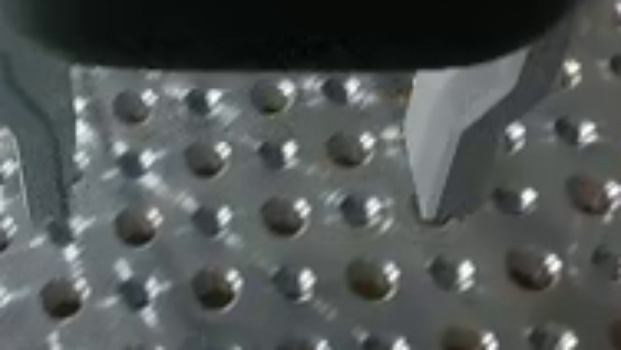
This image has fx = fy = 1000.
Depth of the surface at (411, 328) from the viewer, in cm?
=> 18.1 cm
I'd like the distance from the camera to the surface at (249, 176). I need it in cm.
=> 19.6 cm
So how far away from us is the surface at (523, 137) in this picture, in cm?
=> 20.1 cm
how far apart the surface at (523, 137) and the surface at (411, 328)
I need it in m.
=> 0.046 m
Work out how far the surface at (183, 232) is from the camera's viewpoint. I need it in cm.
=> 18.9 cm
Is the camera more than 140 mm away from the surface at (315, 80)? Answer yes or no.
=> yes
